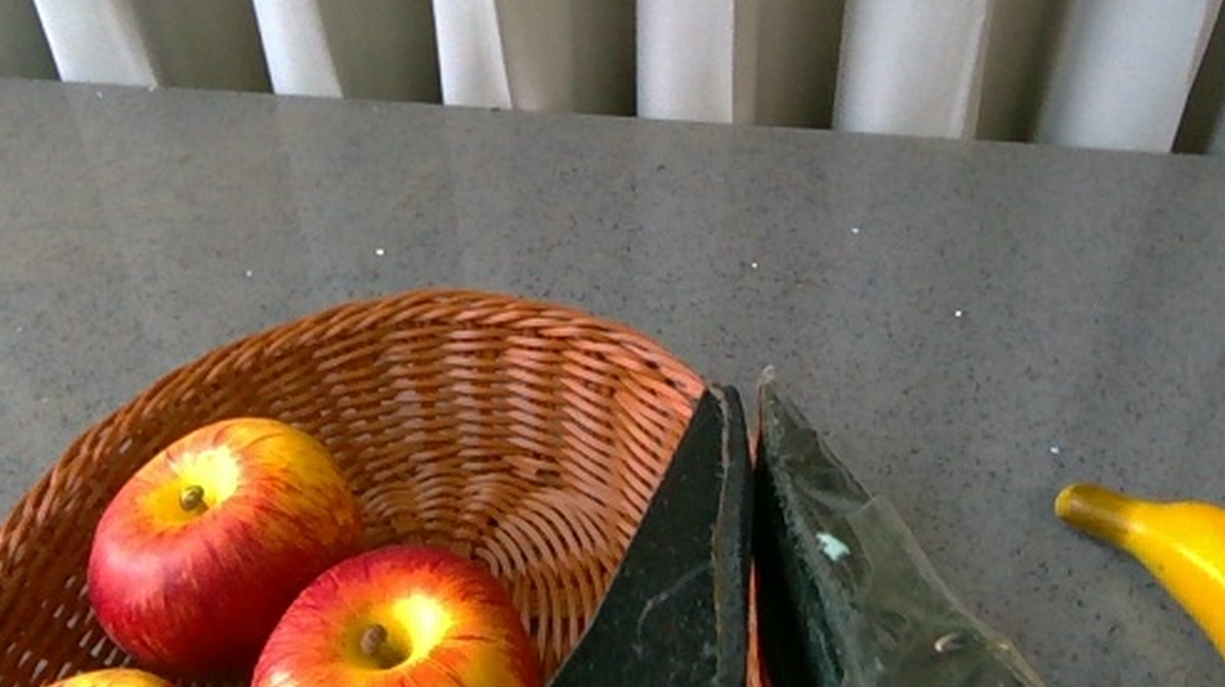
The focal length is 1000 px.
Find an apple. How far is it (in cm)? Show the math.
Pixel: (397, 675)
Edge pixels: (257, 667), (539, 667)
Apparent size = 539 - 257 = 282 px
True size ~ 6.9 cm
Depth = focal length * true size / apparent size = 1000 * 6.9 / 282 = 24.5 cm
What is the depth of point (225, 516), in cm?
27.6
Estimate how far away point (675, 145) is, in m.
0.624
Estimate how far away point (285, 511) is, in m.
0.282
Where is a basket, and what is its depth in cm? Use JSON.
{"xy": [504, 429], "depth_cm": 37.6}
